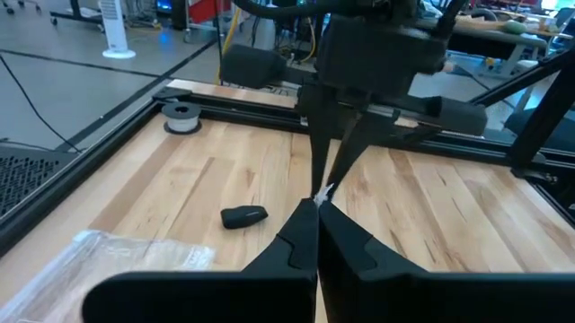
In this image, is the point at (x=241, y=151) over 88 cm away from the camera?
no
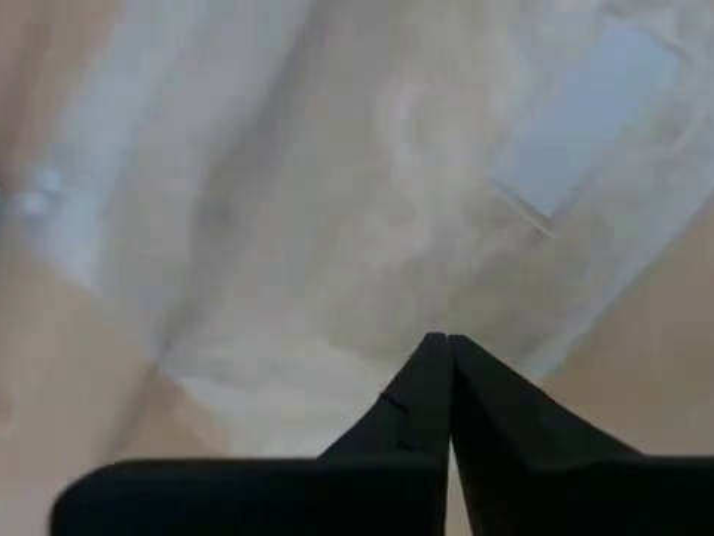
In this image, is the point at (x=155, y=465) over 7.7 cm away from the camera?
no
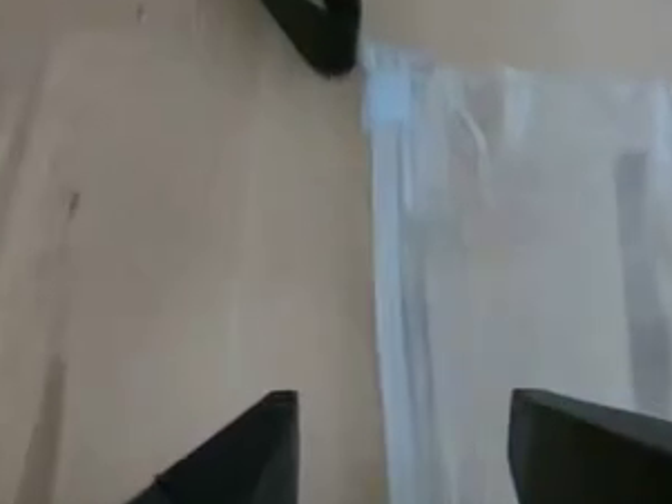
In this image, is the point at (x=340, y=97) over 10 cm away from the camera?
yes
